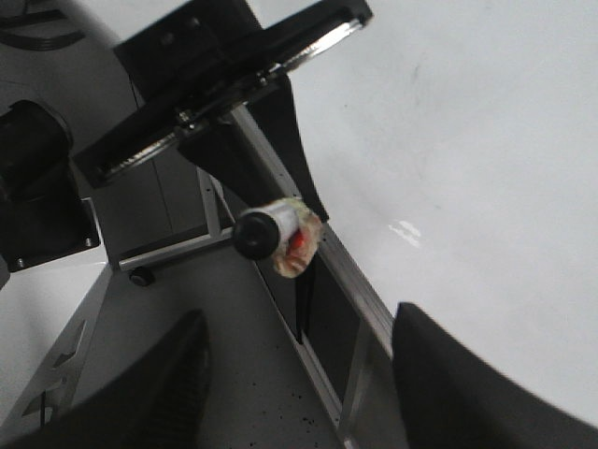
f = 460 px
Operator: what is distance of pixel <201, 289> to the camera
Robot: Looks like 142.7 cm.
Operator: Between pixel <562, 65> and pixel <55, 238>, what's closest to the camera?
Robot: The nearer one is pixel <562, 65>.
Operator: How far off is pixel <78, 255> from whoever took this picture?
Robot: 51.1 cm from the camera.
